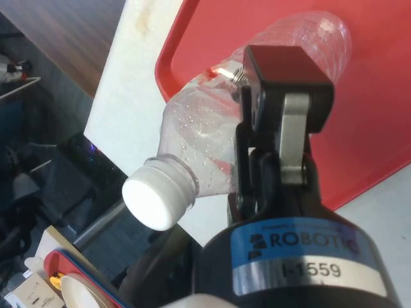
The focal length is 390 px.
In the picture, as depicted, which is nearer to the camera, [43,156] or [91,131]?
[91,131]

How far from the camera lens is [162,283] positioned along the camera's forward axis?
5.641 ft

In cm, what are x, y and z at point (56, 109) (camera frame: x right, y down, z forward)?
(-82.1, -28.3, 215.7)

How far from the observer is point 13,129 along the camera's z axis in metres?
2.146

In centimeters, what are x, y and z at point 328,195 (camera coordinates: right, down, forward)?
(13.3, 3.8, 43.0)

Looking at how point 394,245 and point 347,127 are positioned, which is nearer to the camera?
point 347,127

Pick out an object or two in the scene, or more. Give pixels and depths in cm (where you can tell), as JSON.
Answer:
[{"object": "tray", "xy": [376, 96], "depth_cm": 34.3}, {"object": "bottle", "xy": [193, 135]}]

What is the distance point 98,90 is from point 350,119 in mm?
355

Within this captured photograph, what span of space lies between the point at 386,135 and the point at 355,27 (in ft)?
0.334

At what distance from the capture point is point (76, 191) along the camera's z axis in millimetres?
1508

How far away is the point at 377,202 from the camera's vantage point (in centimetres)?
40.3

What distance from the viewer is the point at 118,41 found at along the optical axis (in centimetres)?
48.6

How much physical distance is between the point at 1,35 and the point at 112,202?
1.129 metres

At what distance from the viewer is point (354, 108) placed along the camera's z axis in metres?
0.360

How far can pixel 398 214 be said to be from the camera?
1.301 ft

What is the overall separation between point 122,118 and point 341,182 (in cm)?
31.7

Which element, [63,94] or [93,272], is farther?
[63,94]

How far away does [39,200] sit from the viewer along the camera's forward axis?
2.760 metres
